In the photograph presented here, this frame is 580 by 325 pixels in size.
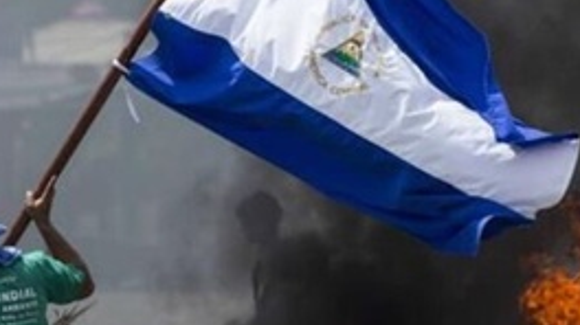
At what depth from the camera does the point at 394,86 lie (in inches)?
313

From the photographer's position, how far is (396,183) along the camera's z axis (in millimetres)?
7952

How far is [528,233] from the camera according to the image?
36.4 feet

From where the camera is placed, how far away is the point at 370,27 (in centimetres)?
804

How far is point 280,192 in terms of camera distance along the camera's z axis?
12872 mm

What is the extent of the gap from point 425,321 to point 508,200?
324 cm

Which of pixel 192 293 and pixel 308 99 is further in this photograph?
pixel 192 293

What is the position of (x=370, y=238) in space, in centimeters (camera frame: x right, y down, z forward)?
(33, 31, 1151)

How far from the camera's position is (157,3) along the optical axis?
25.8ft

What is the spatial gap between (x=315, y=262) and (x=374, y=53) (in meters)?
3.73

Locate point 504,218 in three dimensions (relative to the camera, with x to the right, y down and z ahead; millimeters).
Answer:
(606, 159, 7942)

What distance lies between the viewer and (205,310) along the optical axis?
18.9 m

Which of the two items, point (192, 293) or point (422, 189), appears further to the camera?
point (192, 293)

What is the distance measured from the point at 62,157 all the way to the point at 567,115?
4.62 m

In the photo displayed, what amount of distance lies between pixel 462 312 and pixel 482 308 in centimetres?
8

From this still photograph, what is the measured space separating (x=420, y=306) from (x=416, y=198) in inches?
129

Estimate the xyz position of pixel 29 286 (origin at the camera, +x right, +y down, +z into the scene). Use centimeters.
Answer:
(-69, 33, 746)

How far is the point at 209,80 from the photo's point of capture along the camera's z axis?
7958 mm

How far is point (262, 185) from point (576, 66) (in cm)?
214

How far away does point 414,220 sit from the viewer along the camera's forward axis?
7987mm
